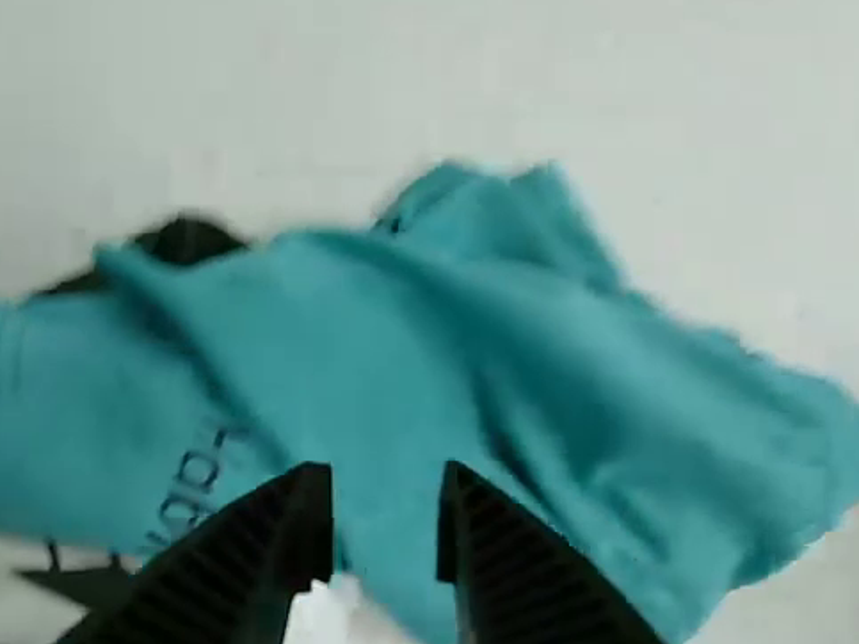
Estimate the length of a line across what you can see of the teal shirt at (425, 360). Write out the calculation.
Actual size ≈ 17.2 cm
Opposite edges: (366, 585), (475, 172)
Size in pixels = √((475 − 366)² + (585 − 172)²) = 427 px
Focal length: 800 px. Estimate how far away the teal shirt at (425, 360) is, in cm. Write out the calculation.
Distance = focal length × actual size / size in pixels = 800 × 17.2 / 427 = 32.2 cm
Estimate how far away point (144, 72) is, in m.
0.392
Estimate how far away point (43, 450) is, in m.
0.268
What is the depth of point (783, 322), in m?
0.317
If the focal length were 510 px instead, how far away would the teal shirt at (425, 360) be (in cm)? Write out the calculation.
Distance = focal length × actual size / size in pixels = 510 × 17.2 / 427 = 20.5 cm
